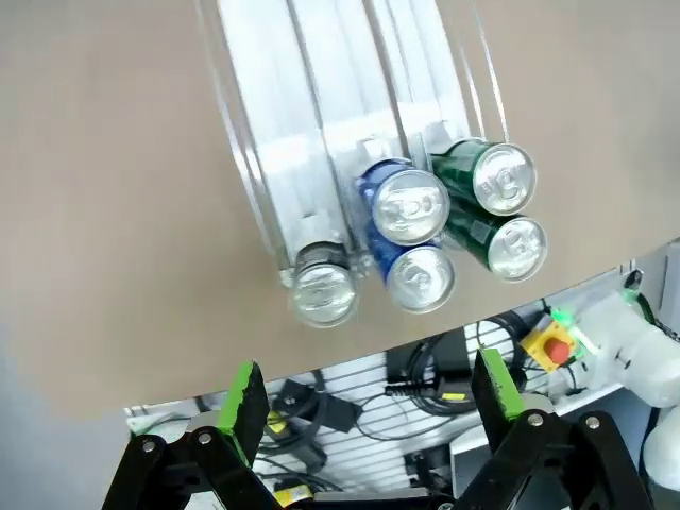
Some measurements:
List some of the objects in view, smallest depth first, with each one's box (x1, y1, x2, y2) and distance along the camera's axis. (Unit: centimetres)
green soda can: [431, 138, 537, 216]; 25.1 cm
blue soda can: [356, 158, 450, 245]; 25.2 cm
green soda can: [445, 202, 547, 283]; 26.8 cm
blue soda can: [367, 222, 455, 313]; 27.1 cm

